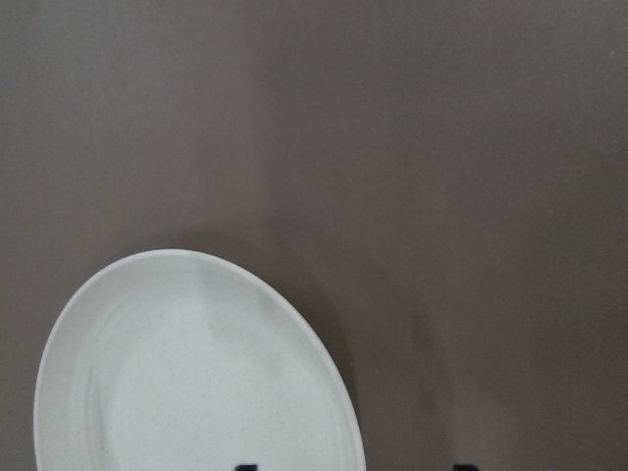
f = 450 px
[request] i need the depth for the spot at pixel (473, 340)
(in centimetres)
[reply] 19.3 centimetres
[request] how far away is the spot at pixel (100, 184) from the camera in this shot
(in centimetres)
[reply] 28.7 centimetres
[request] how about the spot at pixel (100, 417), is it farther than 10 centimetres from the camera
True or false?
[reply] true
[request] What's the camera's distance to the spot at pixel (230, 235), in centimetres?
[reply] 24.5 centimetres
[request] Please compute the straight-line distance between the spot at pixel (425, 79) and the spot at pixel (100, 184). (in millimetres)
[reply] 207 millimetres
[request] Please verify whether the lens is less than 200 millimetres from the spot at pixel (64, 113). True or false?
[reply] false
